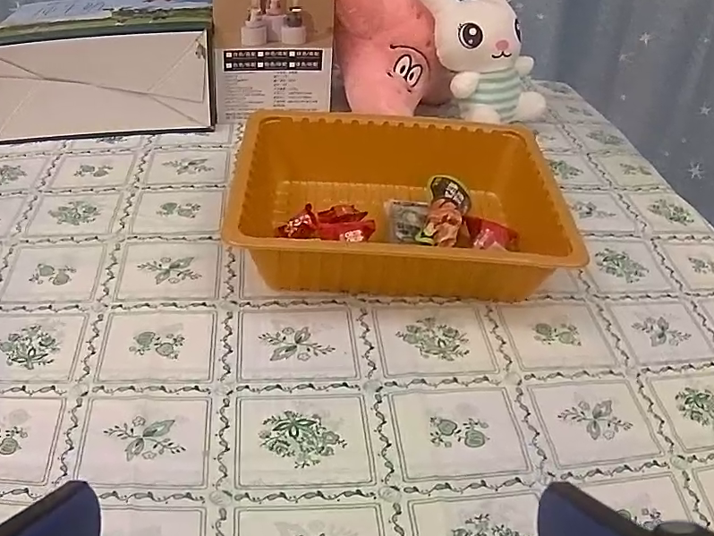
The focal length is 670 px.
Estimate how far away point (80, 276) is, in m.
0.524
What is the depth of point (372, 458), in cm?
40.3
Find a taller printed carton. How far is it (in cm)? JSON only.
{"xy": [274, 47], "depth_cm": 68.5}
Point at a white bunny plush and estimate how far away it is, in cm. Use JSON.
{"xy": [487, 52], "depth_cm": 68.0}
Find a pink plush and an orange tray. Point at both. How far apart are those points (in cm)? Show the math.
Pink plush: at (388, 56), depth ≈ 70.8 cm
Orange tray: at (402, 280), depth ≈ 49.8 cm
Offset across the image ≈ 27.0 cm
Depth offset = 70.8 - 49.8 = 21.0 cm
Straight-line distance = √(offset across the image² + depth offset²) = √(27.0² + 21.0²) = 34.2 cm
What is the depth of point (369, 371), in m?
0.457
